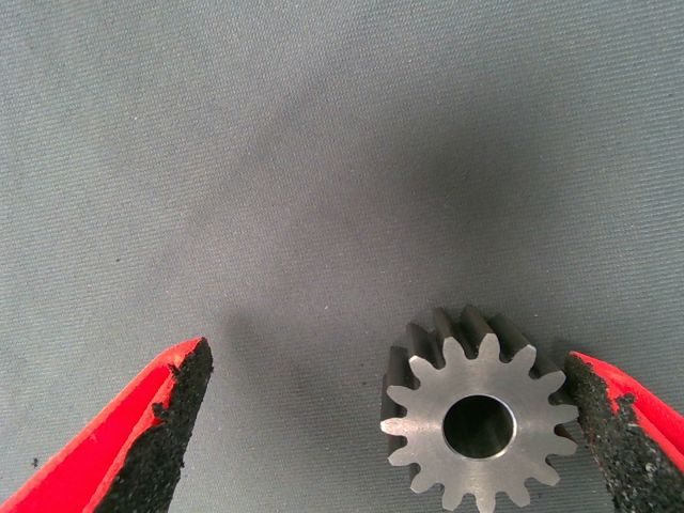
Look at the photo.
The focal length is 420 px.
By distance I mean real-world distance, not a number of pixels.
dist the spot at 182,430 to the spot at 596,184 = 10.8 cm.
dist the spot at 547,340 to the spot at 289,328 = 6.8 cm.
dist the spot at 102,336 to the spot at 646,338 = 14.7 cm.
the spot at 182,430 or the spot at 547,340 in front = The spot at 182,430.
